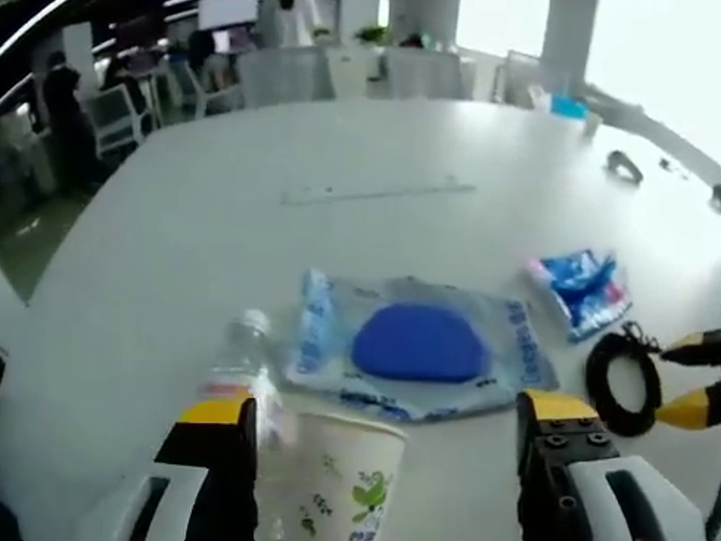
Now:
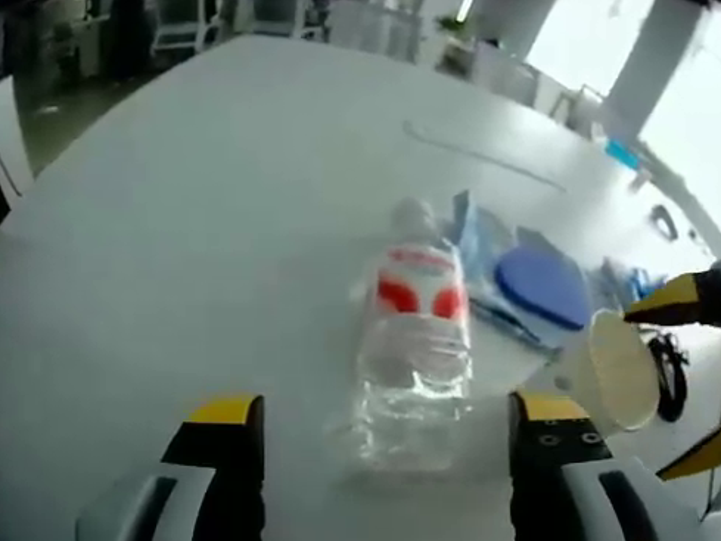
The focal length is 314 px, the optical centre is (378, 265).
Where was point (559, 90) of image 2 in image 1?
[494, 64]
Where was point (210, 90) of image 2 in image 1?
[119, 220]
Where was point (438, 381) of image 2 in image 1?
hidden
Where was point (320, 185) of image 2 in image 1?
[194, 303]
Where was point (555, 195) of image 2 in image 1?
[462, 204]
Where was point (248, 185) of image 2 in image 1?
[142, 322]
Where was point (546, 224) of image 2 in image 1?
[442, 251]
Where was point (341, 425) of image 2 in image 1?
hidden
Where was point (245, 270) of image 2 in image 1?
[144, 402]
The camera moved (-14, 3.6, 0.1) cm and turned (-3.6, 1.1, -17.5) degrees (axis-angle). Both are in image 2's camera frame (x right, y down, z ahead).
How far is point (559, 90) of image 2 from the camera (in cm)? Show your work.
In image 1: (494, 64)
Lens distortion: too large to triangulate
Estimated depth ≈ 274.8 cm
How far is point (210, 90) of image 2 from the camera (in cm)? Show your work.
In image 1: (119, 220)
Lens distortion: too large to triangulate
Estimated depth ≈ 36.4 cm
